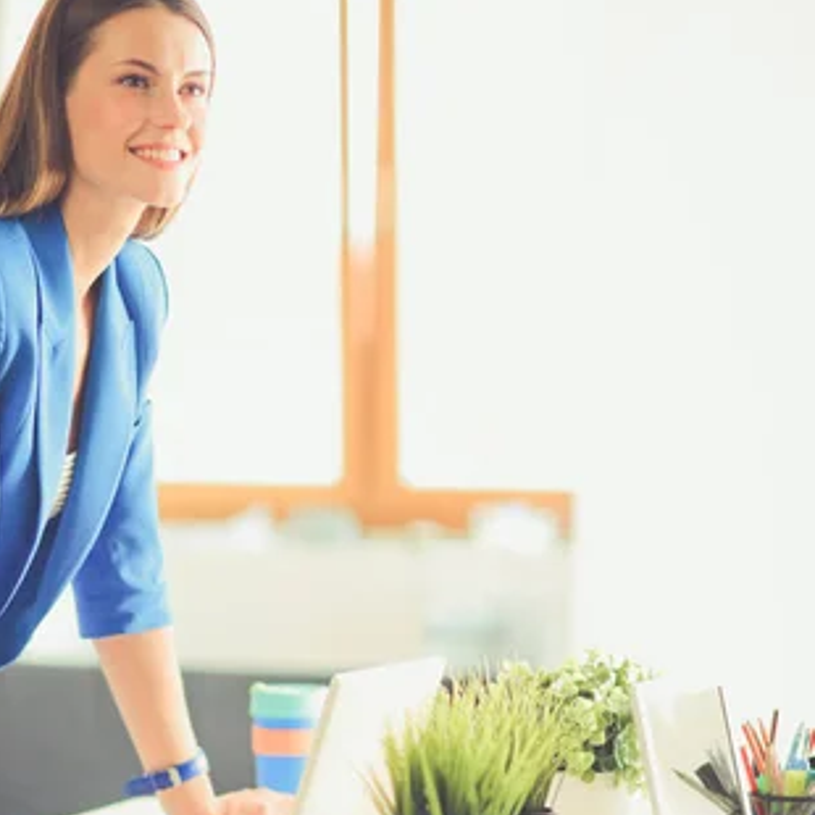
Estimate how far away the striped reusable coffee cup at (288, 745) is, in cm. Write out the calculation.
Edge pixels: (292, 682), (263, 789)
True span ≈ 13.3 cm
Span in pixels = √((292 − 263)² + (789 − 682)²) = 111 px
Focal length ≈ 2460 px
Depth = focal length × true span ÷ span in pixels = 2460 × 13.3 ÷ 111 = 294.8 cm
